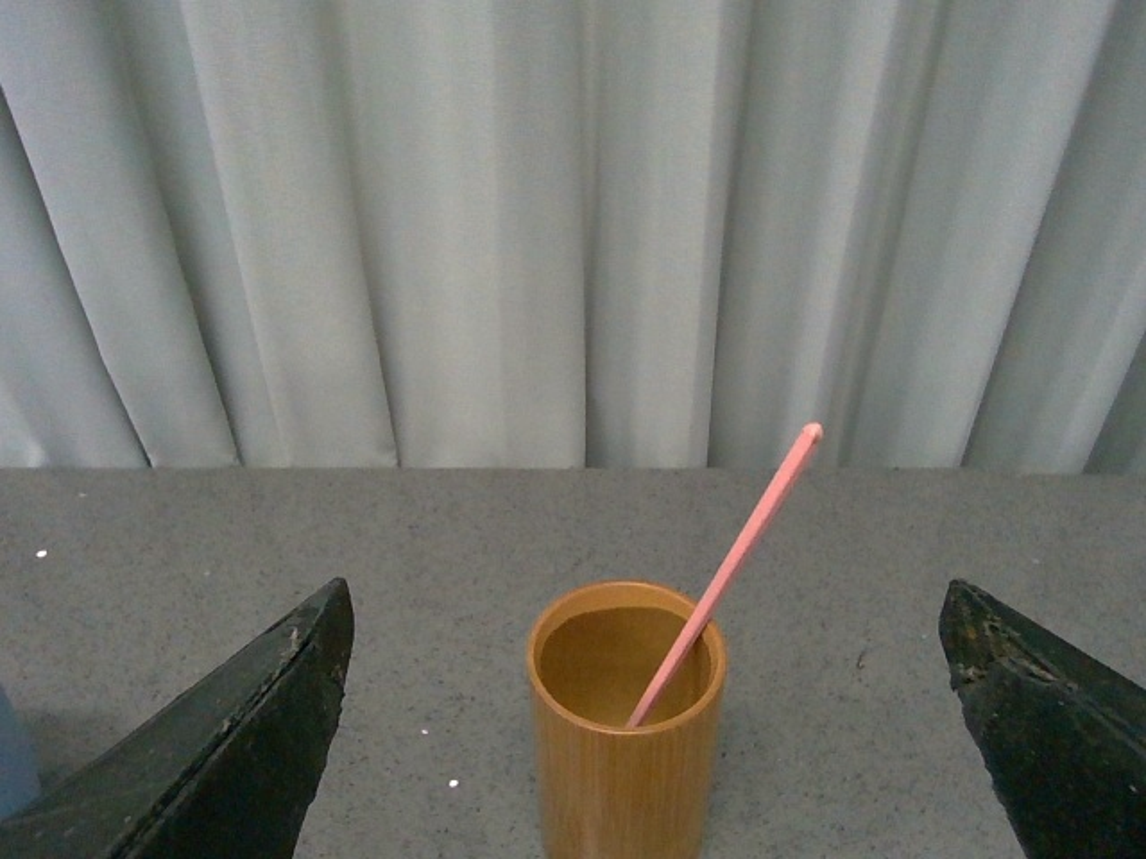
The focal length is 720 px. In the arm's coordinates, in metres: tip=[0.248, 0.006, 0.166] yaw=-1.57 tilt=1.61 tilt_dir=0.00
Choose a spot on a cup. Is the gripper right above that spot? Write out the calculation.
Cup: at (622, 791)
Where the gripper would land: below the image
Gap right in the image ≈ 0.005 m
Gap up in the image ≈ 0.103 m
Image right, in the arm's axes = (cos(yaw), sin(yaw)) = (cos(-1.57), sin(-1.57)) = (0.001, -1.000)
Image up, in the arm's axes = (-sin(yaw), cos(yaw)) = (1.000, 0.001)
Move = gap right · image right + gap up · image up = 0.005 · (0.001, -1.000) + 0.103 · (1.000, 0.001) = (0.103, -0.005) m
Goal = tip + move = (0.248, 0.006) + (0.103, -0.005) = (0.351, 0.001) m
Distance to move = √(0.103² + (-0.005)²) = 0.103 m
Lined up (within 0.02 m)? 0.103 ≥ 0.02, so no
